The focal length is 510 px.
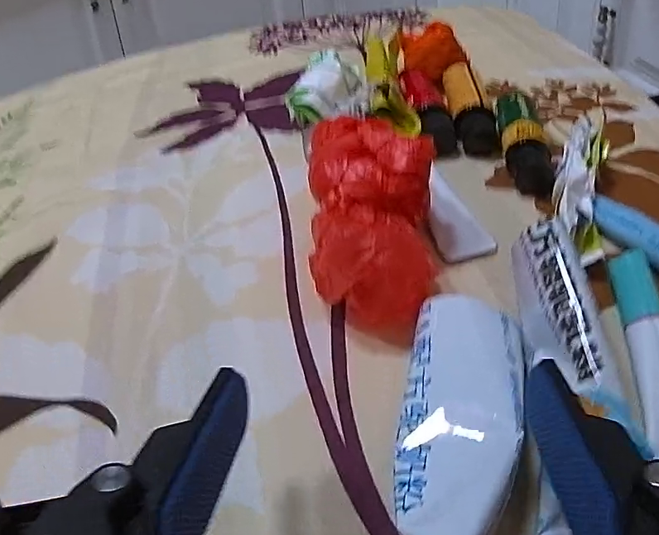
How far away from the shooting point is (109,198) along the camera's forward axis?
26.2cm

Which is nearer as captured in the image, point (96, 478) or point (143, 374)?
point (96, 478)

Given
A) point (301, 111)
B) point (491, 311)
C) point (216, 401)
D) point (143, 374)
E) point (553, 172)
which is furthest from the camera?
point (301, 111)

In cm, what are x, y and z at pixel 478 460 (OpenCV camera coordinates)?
(3.5, 4.7, 11.3)

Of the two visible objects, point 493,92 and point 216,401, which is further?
point 493,92

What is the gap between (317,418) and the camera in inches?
6.16

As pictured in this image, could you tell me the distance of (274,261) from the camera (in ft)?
0.694

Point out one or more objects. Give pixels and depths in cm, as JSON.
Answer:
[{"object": "red plastic bag", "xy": [369, 212], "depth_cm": 17.8}, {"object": "blue tube", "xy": [651, 241], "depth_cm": 17.4}, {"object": "floral tablecloth", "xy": [46, 271], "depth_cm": 22.2}, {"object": "white pouch", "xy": [456, 427], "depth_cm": 12.2}, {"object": "printed white packet", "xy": [560, 304], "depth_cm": 13.7}]

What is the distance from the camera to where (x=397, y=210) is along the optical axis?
0.184 metres

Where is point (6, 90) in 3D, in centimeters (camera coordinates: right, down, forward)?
(-78.9, -40.7, 98.5)

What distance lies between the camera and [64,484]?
0.470ft

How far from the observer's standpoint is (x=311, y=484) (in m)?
0.141

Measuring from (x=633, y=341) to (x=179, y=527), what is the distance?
0.495 ft

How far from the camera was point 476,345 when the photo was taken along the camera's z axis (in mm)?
143

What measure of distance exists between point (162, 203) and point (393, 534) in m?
0.193

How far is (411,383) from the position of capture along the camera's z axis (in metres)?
0.143

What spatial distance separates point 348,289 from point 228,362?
0.167ft

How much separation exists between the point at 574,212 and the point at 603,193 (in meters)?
0.041
